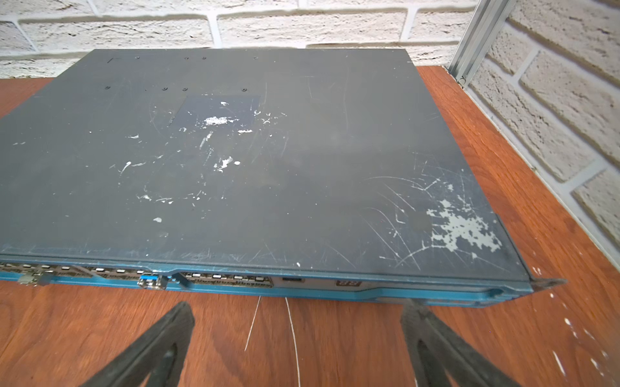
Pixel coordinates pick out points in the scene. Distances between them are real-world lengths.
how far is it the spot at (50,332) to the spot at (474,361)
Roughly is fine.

25 centimeters.

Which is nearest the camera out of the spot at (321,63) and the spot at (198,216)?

The spot at (198,216).

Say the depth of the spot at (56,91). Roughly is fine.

26 centimeters.

